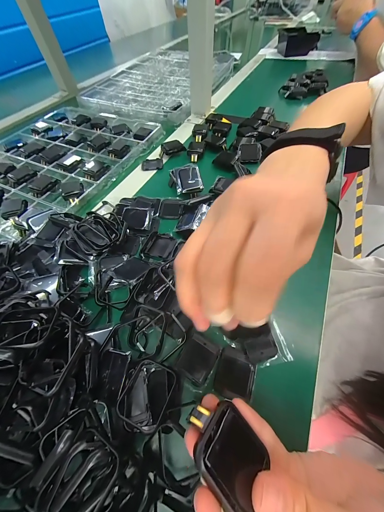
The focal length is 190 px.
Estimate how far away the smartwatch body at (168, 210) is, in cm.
29.2
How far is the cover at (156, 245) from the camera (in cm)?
24.7
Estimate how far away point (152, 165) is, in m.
0.36
